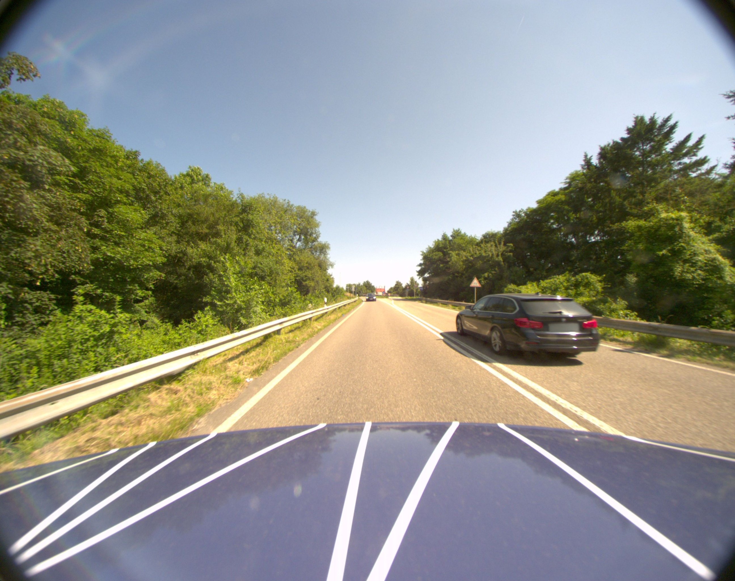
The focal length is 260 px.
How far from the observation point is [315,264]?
33325 millimetres

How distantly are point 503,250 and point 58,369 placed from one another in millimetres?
34453

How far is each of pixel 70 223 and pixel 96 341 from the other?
722cm

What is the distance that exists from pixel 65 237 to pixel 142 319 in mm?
5339

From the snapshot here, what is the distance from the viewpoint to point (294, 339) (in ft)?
27.8

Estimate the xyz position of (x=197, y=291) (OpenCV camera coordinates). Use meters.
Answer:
(-10.60, -0.14, 15.94)

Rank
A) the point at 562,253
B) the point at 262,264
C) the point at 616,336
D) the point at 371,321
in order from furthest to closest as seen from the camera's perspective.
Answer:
the point at 562,253 > the point at 262,264 > the point at 371,321 > the point at 616,336

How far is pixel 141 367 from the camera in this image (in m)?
5.83

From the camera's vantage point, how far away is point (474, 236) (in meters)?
42.4

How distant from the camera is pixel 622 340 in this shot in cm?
390

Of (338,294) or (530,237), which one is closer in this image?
(530,237)

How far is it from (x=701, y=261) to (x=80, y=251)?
86.2ft

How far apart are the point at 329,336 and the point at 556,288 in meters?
19.0

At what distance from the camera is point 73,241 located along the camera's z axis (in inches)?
363

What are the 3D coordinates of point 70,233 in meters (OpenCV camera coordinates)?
(-10.99, -2.19, 9.50)

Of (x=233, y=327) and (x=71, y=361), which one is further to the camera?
(x=233, y=327)

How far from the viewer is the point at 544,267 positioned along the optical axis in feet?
93.2

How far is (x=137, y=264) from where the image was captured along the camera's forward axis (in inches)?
495

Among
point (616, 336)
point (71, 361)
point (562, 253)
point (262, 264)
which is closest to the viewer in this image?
point (616, 336)

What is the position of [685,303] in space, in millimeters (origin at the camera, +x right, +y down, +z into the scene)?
(15538, 514, 12660)

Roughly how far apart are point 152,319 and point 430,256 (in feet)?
156

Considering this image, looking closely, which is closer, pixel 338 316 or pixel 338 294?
pixel 338 316

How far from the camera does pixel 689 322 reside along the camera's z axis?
12.6 meters
